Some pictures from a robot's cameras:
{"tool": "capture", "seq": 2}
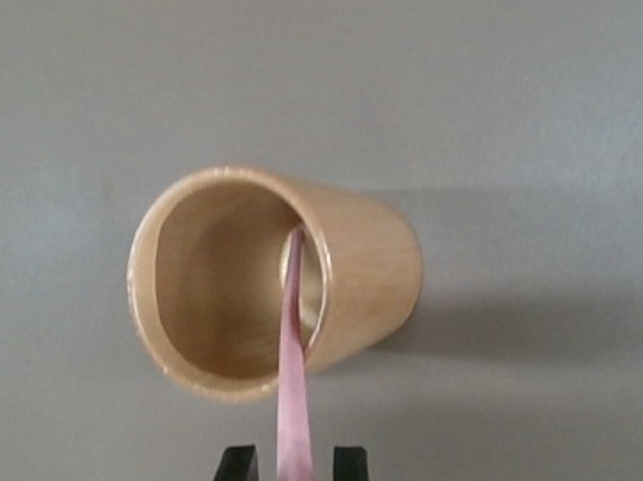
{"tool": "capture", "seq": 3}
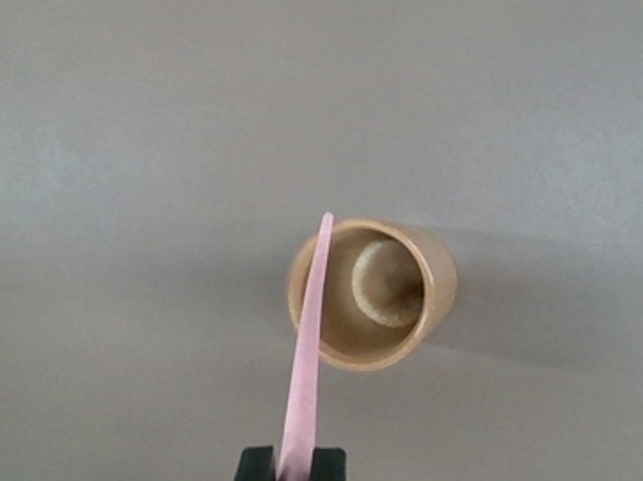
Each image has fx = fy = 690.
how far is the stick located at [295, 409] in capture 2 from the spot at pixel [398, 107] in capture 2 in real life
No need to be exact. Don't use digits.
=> eight inches
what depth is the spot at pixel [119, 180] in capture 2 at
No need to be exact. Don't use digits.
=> sixteen inches
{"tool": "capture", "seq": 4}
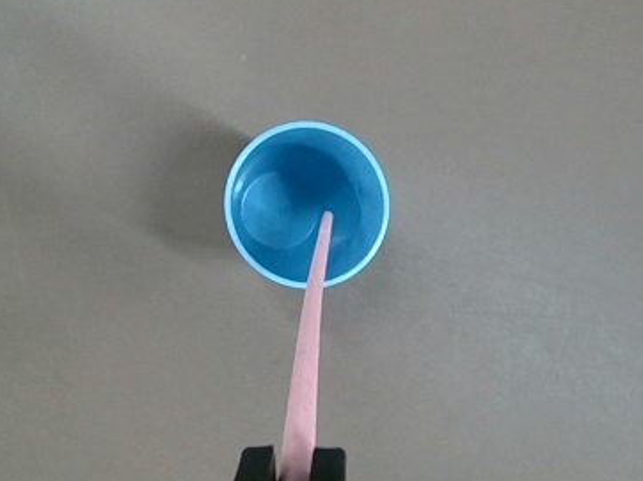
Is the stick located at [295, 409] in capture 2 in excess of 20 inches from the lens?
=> no
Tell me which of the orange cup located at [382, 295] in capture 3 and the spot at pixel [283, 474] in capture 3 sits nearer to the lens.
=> the spot at pixel [283, 474] in capture 3
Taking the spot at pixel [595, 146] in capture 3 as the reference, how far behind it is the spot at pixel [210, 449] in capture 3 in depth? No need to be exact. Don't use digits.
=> three inches
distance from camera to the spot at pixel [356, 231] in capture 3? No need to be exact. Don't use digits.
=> seventeen inches
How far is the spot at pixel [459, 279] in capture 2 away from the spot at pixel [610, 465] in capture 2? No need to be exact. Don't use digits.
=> four inches
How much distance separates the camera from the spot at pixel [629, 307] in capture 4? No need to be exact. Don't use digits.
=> nineteen inches
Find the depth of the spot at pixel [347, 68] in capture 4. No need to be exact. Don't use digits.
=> seventeen inches
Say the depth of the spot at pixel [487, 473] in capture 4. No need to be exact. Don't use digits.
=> eighteen inches
